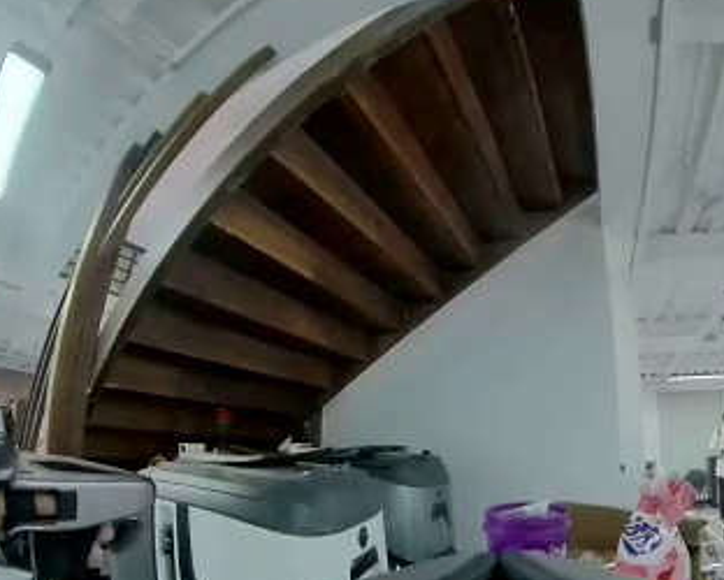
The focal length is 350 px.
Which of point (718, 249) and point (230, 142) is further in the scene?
point (718, 249)

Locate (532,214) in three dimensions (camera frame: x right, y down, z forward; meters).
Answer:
(0.865, -0.441, 1.748)

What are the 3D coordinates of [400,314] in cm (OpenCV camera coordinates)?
(20.3, 12.9, 195.1)

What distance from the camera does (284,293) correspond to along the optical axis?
1.618 m

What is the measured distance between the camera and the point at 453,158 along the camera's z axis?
54.30 inches

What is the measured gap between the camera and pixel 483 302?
1.759m

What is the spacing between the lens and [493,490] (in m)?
1.391

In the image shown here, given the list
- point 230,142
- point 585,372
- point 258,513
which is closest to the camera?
point 258,513

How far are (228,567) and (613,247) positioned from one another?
2.126 meters

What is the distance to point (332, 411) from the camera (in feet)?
6.812

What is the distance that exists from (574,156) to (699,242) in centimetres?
120.6

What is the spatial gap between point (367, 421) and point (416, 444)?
0.332 m

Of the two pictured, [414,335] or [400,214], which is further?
[414,335]

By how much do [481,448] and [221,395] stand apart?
130.6 cm

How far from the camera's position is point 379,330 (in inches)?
79.61

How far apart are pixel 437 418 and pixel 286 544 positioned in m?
1.244

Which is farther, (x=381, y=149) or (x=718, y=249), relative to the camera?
(x=718, y=249)

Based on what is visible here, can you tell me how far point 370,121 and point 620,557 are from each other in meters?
1.272

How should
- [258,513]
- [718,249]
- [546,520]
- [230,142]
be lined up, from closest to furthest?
[546,520] < [258,513] < [230,142] < [718,249]

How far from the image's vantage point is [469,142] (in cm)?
128.6

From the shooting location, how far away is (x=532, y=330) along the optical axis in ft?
5.144

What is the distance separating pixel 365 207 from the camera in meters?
1.409

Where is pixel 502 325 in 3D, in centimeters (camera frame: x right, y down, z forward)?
(68.8, 16.2, 166.0)
